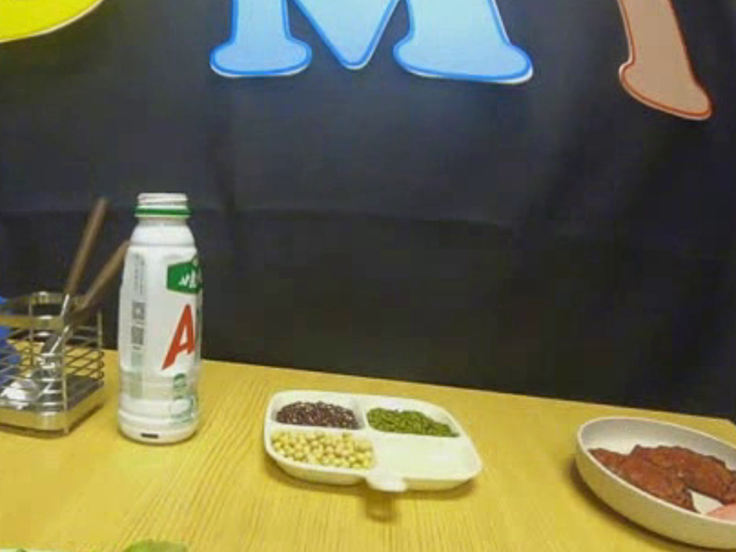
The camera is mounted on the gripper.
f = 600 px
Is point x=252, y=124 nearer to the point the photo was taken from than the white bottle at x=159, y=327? nope
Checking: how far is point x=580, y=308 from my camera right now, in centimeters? 69.9 cm
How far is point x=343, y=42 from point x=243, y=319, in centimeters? 39.2 cm
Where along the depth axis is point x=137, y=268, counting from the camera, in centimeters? 39.7 cm
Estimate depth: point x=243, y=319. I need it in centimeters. 66.7 cm
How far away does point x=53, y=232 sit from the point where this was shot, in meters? 0.648 m
